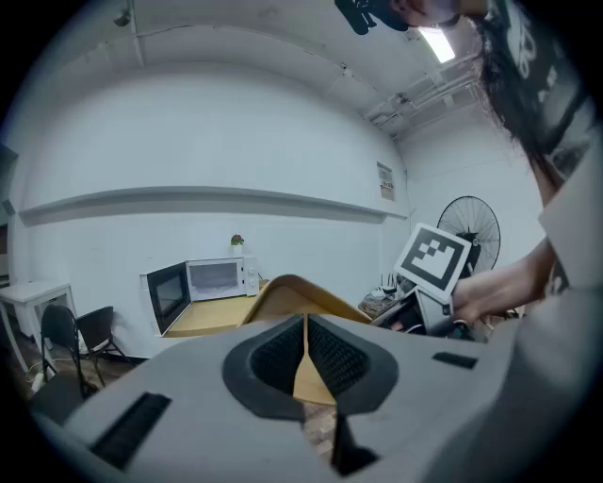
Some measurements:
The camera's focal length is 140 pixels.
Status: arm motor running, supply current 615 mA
> Identify whichever of the microwave near (218, 278) and pixel (369, 179) lies farther from the camera.
pixel (369, 179)
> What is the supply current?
The supply current is 615 mA.
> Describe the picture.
A wide-angle view past gripper jaws shows a white-walled room with an open microwave, a small plant, dark chairs, a large fan and a person at the right holding a device with a black-and-white marker.
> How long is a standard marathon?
A standard marathon is about 42.2 kilometres long.
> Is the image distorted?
Yes, it has strong fisheye distortion, with curved lines and dark corners.
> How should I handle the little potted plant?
Hold it gently by its pot and keep it upright so it doesn't spill or get crushed.
